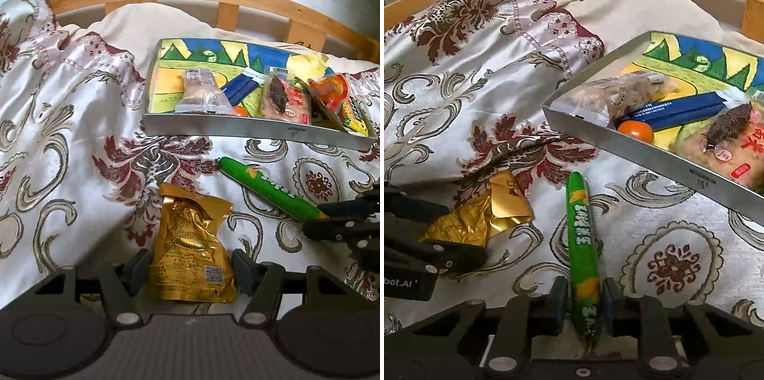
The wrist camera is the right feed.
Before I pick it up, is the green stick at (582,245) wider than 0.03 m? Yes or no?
no

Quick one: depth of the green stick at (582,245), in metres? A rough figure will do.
0.17 m

